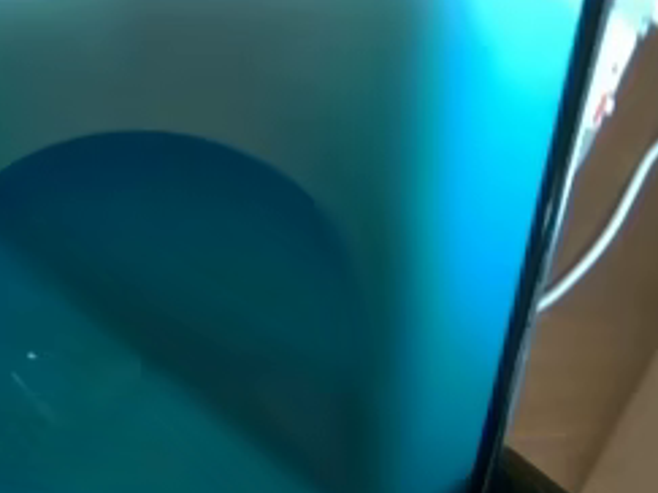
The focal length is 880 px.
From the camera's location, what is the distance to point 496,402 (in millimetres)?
86

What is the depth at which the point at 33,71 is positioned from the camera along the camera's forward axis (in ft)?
0.209

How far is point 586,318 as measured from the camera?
0.801 m

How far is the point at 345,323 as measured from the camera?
7.9 centimetres

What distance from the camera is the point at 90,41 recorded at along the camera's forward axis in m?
0.063

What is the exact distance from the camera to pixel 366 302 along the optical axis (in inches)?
3.08

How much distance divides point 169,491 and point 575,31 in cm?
5.4

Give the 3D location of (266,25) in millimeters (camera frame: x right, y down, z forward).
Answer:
(-5, -17, 65)

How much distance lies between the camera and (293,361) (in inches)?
3.15

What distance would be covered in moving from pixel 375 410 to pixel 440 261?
0.016 meters

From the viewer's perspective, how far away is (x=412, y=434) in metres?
0.086

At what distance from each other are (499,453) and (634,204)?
718mm

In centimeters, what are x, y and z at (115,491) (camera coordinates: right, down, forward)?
(-2.1, 2.4, 8.3)

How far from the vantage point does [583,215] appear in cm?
71.4

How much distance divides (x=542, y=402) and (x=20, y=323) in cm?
78.2

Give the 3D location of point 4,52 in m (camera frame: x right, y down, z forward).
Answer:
(-0.024, -0.015, 0.062)
